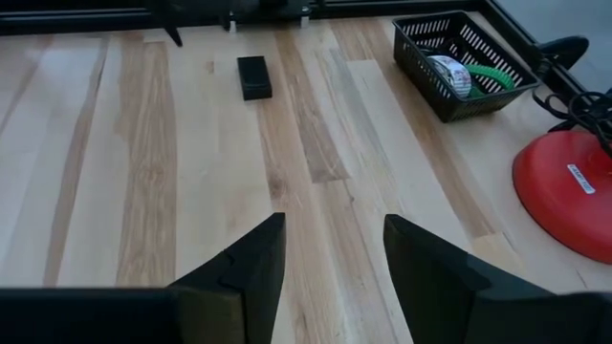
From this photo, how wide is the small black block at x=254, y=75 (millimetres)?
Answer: 34
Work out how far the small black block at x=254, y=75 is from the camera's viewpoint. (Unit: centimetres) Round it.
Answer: 37
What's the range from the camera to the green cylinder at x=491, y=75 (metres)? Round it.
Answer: 0.36
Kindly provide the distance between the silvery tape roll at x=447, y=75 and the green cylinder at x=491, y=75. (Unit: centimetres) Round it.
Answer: 6
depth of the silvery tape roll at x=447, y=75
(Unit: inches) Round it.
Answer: 14
